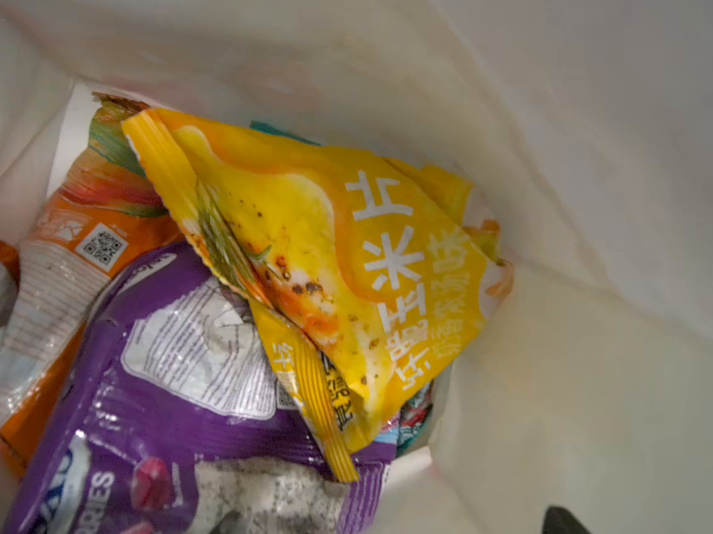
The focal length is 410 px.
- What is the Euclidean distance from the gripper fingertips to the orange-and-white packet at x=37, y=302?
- 123 millimeters.
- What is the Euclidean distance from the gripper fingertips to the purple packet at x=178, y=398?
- 75 millimeters.
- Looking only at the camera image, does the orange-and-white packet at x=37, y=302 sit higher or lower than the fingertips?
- Higher.
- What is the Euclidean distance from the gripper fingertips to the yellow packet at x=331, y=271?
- 70 millimeters.
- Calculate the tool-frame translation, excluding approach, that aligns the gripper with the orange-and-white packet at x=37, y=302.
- Left 110 millimeters and up 26 millimeters.
